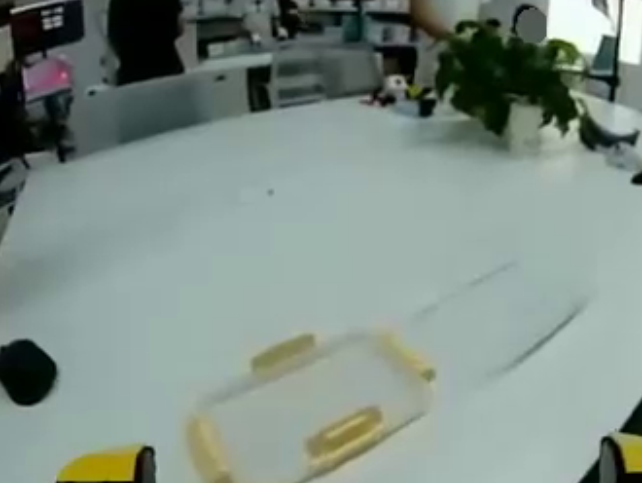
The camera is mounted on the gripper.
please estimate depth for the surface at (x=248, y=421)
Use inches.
12.0 inches

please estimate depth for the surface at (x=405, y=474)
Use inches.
10.0 inches

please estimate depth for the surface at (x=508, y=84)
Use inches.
30.3 inches

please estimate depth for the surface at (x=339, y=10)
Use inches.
182.9 inches

